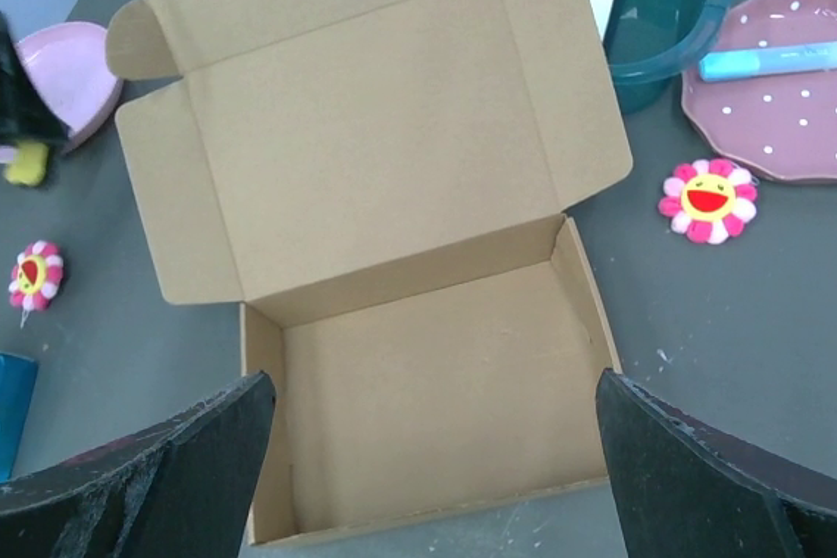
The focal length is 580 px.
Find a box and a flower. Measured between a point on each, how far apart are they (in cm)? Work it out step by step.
Box: pixel (371, 143), depth ≈ 42.9 cm
Flower: pixel (708, 199), depth ≈ 44.9 cm
Difference across the image ≈ 26.3 cm
Depth difference = 44.9 - 42.9 = 2.0 cm
Distance = √(difference across the image² + depth difference²) = √(26.3² + 2.0²) = 26.4 cm
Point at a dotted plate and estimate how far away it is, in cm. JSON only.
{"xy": [820, 125], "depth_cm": 46.2}
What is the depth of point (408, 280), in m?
0.461
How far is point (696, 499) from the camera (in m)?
0.093
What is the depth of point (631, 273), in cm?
45.7
